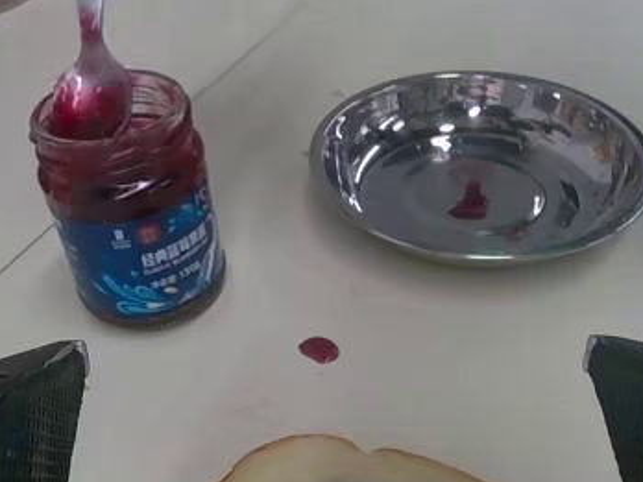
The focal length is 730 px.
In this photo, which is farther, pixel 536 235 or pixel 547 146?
pixel 547 146

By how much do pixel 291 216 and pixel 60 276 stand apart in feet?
0.331

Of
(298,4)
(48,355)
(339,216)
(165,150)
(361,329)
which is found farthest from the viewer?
(298,4)

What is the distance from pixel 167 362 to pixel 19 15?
38.0 cm

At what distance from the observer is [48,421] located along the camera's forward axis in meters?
0.082

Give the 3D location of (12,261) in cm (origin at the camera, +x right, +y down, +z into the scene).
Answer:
(-13.3, 0.9, 30.5)

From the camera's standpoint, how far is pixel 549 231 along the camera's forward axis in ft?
0.979

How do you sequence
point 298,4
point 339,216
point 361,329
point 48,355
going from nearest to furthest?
point 48,355
point 361,329
point 339,216
point 298,4

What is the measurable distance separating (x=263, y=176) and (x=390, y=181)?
0.197 feet

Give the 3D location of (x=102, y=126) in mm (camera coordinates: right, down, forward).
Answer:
(-71, -37, 237)

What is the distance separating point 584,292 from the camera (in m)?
0.277

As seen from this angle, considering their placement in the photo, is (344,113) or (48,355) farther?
(344,113)

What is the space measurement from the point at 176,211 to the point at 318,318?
6.8cm

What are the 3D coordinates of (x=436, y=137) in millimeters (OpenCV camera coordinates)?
(54, -48, 354)

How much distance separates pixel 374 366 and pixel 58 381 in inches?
6.87

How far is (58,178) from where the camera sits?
22.5cm

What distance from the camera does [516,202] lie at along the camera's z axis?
12.51 inches

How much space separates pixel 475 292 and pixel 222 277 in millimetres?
97

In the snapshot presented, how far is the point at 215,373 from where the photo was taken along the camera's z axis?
25.1 centimetres

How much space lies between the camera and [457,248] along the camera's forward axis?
0.294 metres

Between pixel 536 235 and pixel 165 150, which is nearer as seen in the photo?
pixel 165 150

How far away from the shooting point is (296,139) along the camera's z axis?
0.372 m

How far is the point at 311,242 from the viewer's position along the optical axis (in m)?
0.306
